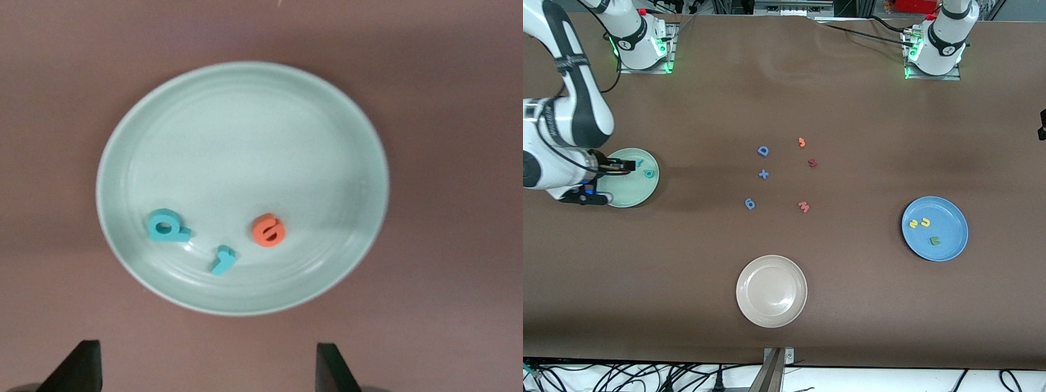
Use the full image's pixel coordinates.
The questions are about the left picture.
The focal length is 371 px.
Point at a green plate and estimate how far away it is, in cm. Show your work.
Location: (244, 110)
Opposite edges: (96, 189), (389, 189)
Span in the image = 389 − 96 = 293 px
Actual span ≈ 19.6 cm
Depth = focal length × actual span ÷ span in the image = 371 × 19.6 ÷ 293 = 24.8 cm
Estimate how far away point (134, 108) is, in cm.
21.5
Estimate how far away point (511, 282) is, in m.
0.331
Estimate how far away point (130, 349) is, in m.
0.369
